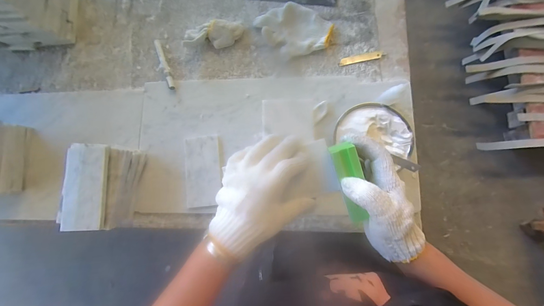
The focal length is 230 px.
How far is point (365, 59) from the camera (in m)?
0.515
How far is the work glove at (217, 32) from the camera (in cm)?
52.3
